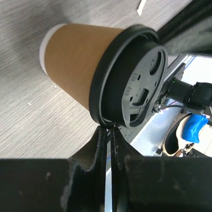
Euclidean distance the kraft-brown cup located at (77, 66) to the black lid located at (139, 84) (millimeters): 47
nearest to cam (pixel (153, 118)|the black lid located at (139, 84)): black lid located at (139, 84)
estimated 3D distance, pixel (148, 40) to pixel (153, 118) (millimeters): 482
Distance (pixel (12, 47), pixel (10, 128)) (millimeters): 82
depth order pixel (10, 128) vs the kraft-brown cup located at (77, 66) - farther: pixel (10, 128)
depth at pixel (148, 40) (millimeters): 124
